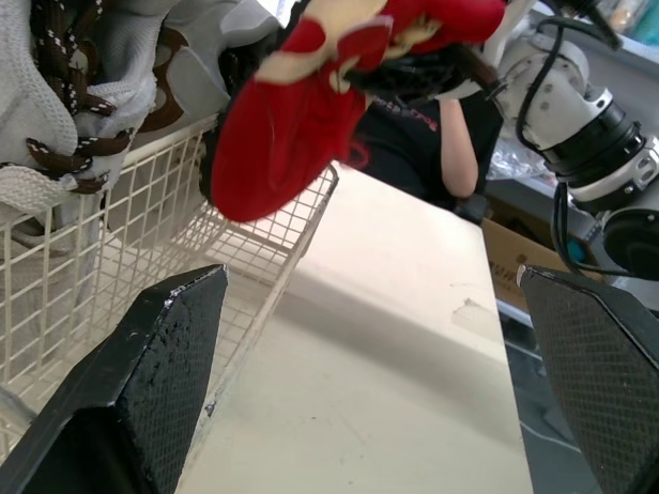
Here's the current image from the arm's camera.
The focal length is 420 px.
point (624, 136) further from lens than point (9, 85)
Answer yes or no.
Yes
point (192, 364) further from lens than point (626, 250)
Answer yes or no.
No
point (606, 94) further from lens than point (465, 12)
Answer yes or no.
Yes
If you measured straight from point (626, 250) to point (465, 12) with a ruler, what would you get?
Approx. 9 inches
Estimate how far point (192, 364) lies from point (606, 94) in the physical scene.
Approx. 12 inches
